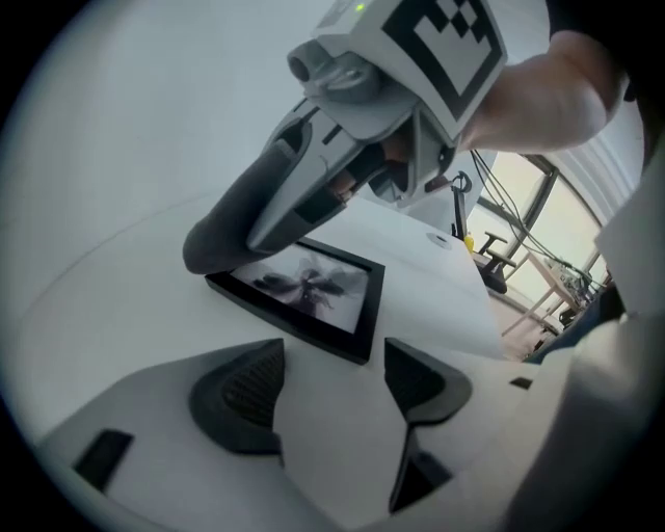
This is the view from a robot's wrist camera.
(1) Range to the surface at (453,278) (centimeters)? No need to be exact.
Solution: In this image, the depth of the surface at (453,278) is roughly 21 centimetres.
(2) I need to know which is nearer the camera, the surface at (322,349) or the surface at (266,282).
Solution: Comparing the surface at (322,349) with the surface at (266,282), the nearer to the camera is the surface at (322,349).
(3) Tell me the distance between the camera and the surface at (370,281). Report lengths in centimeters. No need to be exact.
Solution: The depth of the surface at (370,281) is 16 centimetres.
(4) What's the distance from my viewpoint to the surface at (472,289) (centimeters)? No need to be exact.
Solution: By my estimate, the surface at (472,289) is 20 centimetres from the camera.
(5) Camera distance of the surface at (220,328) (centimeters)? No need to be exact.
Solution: In this image, the depth of the surface at (220,328) is roughly 10 centimetres.
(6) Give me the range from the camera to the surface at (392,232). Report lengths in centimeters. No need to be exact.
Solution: The surface at (392,232) appears at a camera distance of 29 centimetres.
